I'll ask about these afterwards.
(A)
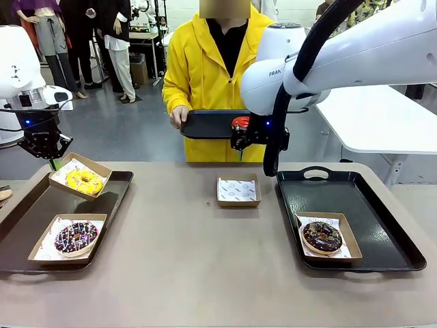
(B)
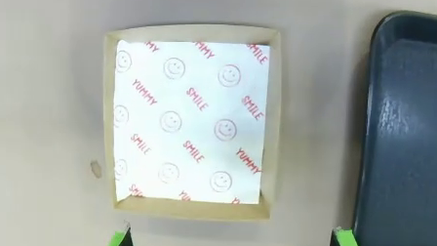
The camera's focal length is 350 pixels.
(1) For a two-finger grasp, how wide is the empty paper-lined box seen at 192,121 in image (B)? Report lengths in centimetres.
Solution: It measures about 14.1 cm.
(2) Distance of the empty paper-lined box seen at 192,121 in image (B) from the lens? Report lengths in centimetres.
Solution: Looks like 28.7 cm.
